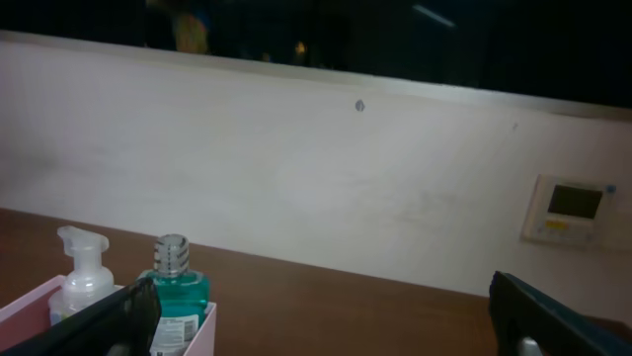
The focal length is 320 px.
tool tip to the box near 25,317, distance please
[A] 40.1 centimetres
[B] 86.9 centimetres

[A] 40.1 centimetres

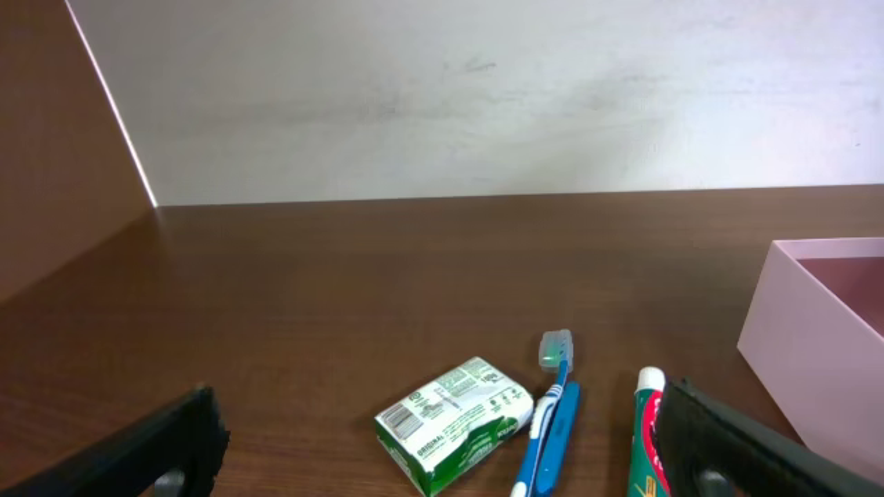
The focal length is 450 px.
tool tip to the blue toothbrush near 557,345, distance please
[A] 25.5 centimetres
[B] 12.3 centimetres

[A] 25.5 centimetres

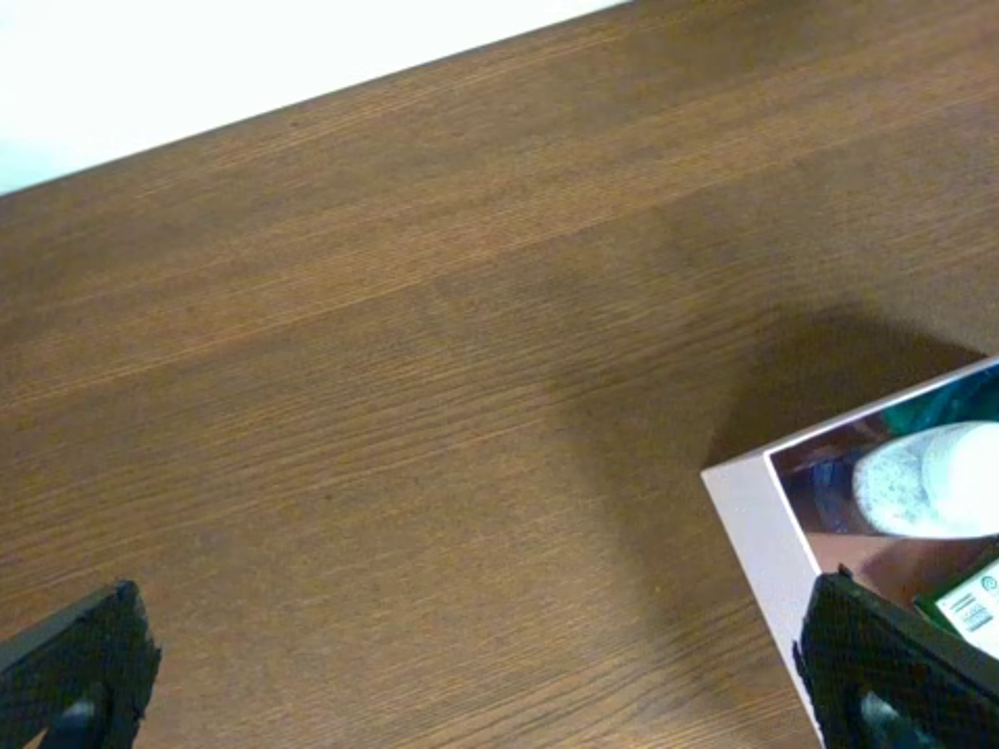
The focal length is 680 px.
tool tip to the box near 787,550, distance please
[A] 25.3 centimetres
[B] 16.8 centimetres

[A] 25.3 centimetres

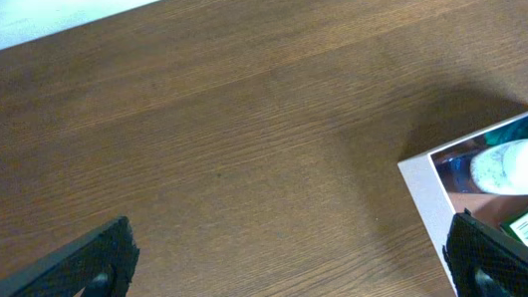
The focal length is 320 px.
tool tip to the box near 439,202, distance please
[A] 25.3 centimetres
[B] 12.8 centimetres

[A] 25.3 centimetres

